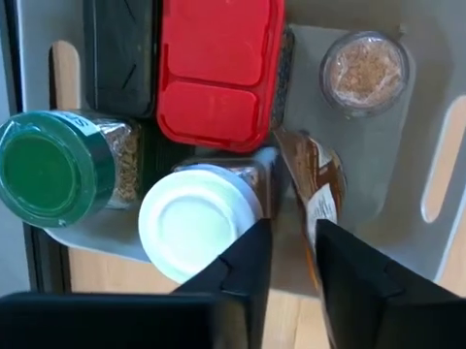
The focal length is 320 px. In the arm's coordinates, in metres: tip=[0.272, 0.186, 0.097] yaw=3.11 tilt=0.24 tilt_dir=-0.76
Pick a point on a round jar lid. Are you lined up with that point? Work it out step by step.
Round jar lid: pixel (51, 165)
Spot straight below the gripper: (306, 176)
Gap right in the image ~ -0.086 m
Gap up in the image ~ 0.023 m
Image right, in the arm's axes = (cos(yaw), sin(yaw)) = (cos(3.11), sin(3.11)) = (-1.000, 0.032)
Image up, in the arm's axes = (-sin(yaw), cos(yaw)) = (-0.032, -1.000)
Move = gap right * image right + gap up * image up = -0.086 * (-1.000, 0.032) + 0.023 * (-0.032, -1.000) = (0.085, -0.026) m
New position = tip + move = (0.272, 0.186) + (0.085, -0.026) = (0.357, 0.160) m
Distance to move = sqrt(0.085**2 + (-0.026)**2) = 0.089 m
Lined up (within 0.02 m)? 0.089 >= 0.02, so no
